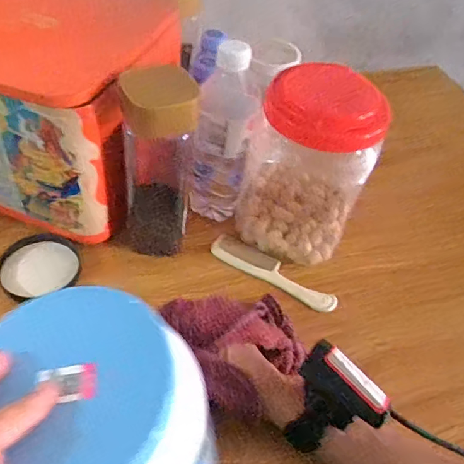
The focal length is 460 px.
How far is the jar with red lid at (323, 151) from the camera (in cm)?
49.7
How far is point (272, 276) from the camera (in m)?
0.506
